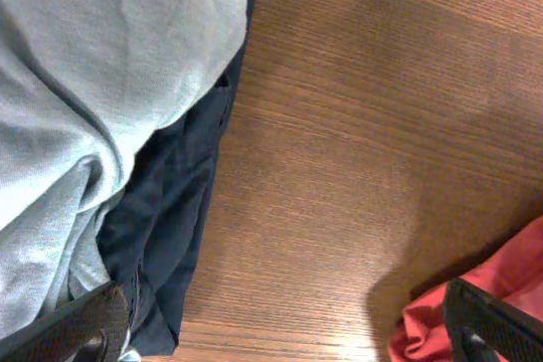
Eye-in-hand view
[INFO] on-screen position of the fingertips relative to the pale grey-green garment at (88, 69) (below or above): below
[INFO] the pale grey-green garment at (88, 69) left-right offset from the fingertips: left by 69 millimeters
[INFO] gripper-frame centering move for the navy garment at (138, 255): left by 65 millimeters, then down by 20 millimeters
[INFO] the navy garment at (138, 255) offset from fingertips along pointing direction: 44 millimeters
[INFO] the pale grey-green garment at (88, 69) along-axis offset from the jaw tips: 50 millimeters
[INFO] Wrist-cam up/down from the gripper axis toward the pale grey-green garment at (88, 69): up
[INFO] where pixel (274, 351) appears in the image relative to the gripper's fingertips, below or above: below
